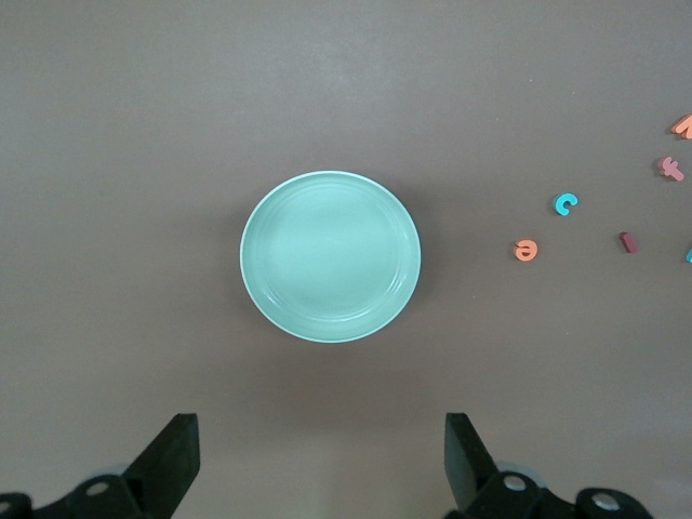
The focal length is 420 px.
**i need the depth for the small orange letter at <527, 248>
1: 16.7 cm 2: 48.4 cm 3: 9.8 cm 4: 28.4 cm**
2

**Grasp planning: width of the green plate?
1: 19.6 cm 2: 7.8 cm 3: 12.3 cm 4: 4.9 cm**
1

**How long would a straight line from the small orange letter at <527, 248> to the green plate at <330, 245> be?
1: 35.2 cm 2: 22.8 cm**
2

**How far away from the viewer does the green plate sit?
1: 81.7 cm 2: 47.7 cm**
2

